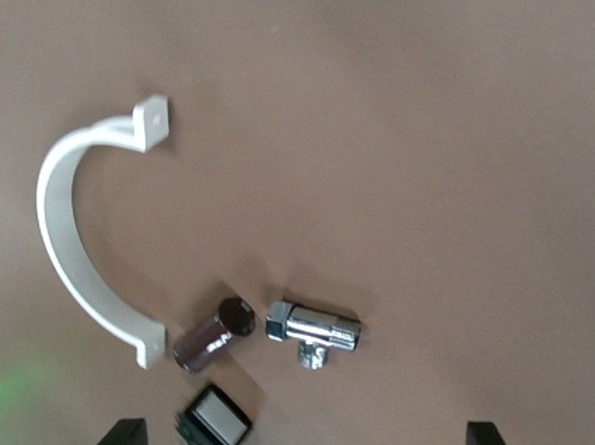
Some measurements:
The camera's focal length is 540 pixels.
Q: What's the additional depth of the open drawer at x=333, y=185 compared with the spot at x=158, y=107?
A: open drawer not visible
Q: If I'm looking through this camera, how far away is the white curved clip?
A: about 0.414 m
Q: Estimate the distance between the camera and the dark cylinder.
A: about 0.364 m
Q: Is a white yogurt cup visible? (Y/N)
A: N
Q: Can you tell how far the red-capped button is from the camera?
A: not in frame
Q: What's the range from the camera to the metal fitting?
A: about 0.336 m
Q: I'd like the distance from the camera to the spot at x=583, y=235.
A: about 0.265 m
